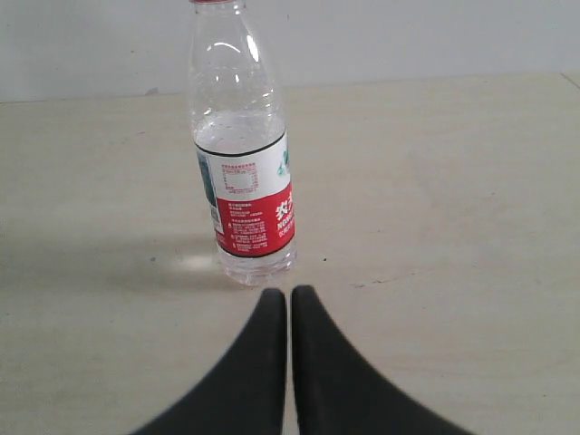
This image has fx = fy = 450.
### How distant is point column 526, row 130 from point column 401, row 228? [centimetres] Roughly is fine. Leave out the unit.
24

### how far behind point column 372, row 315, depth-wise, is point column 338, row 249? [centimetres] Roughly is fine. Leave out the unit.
6

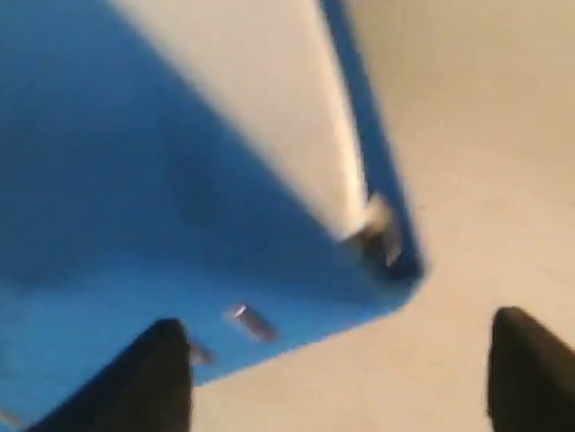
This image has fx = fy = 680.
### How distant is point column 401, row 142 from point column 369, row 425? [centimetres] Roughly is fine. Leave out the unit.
9

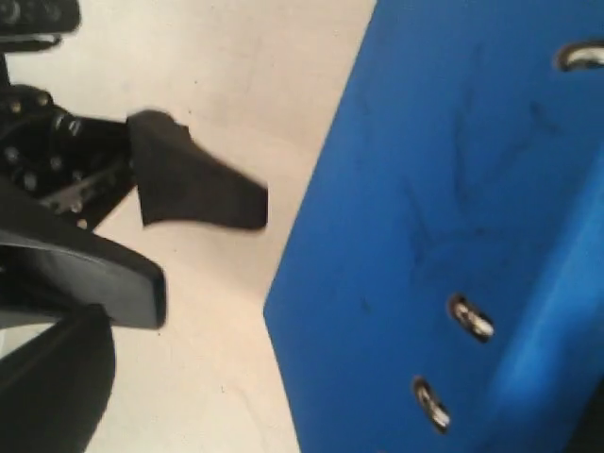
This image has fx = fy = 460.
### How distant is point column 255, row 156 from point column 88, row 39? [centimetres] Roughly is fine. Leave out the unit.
23

